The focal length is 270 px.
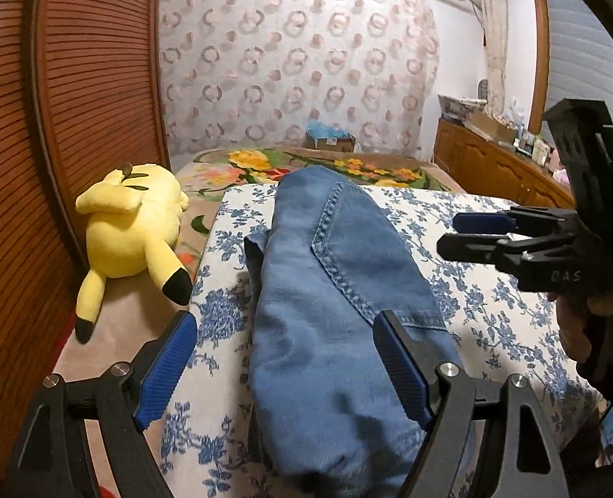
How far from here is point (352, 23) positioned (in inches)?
57.48

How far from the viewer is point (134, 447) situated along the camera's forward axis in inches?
1.57

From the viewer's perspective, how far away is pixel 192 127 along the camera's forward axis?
1817 millimetres

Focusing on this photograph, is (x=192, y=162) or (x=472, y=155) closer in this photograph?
(x=192, y=162)

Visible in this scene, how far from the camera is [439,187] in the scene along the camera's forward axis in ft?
4.105

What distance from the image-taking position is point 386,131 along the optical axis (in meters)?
1.972

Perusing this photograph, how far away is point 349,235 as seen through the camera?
21.3cm

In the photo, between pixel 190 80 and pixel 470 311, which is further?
pixel 190 80

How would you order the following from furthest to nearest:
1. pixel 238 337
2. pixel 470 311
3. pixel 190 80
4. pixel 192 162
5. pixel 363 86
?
pixel 363 86 > pixel 190 80 > pixel 192 162 > pixel 470 311 > pixel 238 337

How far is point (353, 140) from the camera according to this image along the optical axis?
184.3 centimetres

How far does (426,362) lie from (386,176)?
128.8cm

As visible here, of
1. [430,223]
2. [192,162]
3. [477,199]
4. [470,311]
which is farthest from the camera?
[192,162]

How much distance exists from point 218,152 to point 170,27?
126.4 cm

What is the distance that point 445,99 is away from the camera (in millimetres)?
1806

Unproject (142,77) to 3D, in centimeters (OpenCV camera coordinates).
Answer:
(-62.9, -68.0, 75.9)

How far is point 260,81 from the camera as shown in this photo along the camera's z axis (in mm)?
1686

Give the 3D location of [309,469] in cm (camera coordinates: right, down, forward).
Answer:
(0.4, 9.6, 8.9)

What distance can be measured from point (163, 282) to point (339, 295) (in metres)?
0.349

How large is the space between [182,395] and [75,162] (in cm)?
68.3

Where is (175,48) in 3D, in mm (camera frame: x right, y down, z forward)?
(-934, -1490, 1409)

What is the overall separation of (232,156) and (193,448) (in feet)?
4.215

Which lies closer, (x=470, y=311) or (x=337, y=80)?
(x=470, y=311)

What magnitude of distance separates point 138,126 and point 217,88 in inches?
44.23
